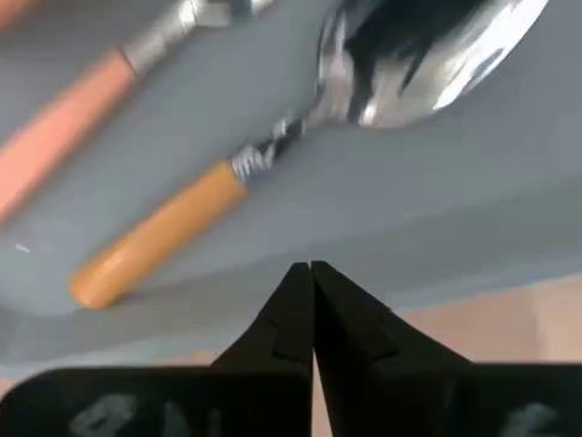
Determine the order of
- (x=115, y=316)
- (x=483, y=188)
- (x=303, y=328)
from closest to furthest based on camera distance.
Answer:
(x=303, y=328) → (x=483, y=188) → (x=115, y=316)

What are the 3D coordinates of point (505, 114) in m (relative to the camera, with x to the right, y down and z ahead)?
(0.064, -0.031, 0.121)

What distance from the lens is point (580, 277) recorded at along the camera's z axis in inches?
5.35

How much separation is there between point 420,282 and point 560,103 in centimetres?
6.7

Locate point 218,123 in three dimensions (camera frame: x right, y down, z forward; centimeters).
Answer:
(-2.5, -3.2, 13.2)

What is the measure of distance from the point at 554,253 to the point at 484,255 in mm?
19

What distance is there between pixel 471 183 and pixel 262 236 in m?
0.072

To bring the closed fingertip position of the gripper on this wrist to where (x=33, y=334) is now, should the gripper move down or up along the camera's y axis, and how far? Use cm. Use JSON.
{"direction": "down", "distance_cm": 3.3}

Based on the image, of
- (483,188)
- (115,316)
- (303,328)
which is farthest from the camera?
(115,316)

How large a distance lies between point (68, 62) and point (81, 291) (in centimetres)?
8.6

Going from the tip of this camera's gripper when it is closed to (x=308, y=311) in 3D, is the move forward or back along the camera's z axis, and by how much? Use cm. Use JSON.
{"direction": "back", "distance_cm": 3.2}

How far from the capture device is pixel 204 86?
12.8 cm

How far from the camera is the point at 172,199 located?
14.1 centimetres

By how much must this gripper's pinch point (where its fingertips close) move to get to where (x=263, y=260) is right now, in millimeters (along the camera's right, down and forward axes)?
(-14, -3, 38)

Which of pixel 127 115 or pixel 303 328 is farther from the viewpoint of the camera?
pixel 127 115

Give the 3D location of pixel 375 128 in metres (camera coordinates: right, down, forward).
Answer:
(0.027, -0.029, 0.127)

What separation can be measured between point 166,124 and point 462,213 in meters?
0.104

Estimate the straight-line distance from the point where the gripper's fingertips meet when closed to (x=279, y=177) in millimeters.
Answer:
43

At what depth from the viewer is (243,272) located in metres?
0.150

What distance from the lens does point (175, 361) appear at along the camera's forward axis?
0.494 ft

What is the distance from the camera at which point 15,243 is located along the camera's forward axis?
160 millimetres

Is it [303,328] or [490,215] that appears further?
[490,215]

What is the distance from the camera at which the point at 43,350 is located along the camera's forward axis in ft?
0.538

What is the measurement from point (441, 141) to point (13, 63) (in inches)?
5.86

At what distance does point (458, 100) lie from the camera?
0.121 m

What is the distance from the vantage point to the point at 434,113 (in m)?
0.123

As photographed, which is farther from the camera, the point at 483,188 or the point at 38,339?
the point at 38,339
